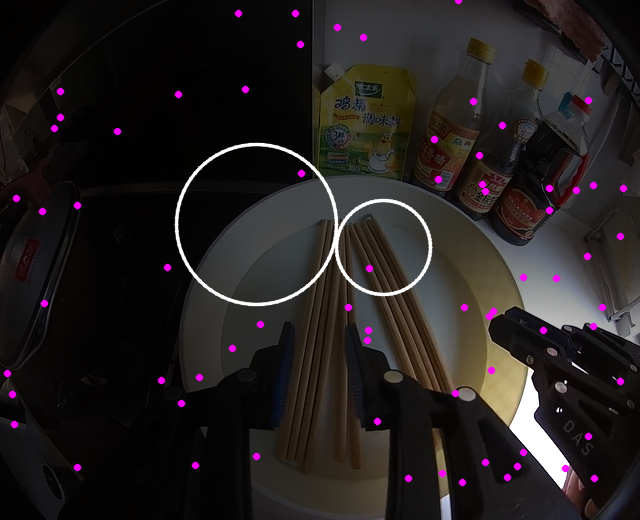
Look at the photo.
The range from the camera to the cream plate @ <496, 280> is 19.6 centimetres.
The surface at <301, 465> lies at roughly 14.9 centimetres from the camera.
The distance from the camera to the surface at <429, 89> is 23.0 centimetres.
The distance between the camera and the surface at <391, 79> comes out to 23.2 centimetres.
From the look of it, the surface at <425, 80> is 22.2 centimetres from the camera.
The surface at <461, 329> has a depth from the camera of 21.1 centimetres.
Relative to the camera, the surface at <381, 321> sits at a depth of 21.5 centimetres.
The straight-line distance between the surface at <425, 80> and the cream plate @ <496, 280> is 25.6 centimetres.
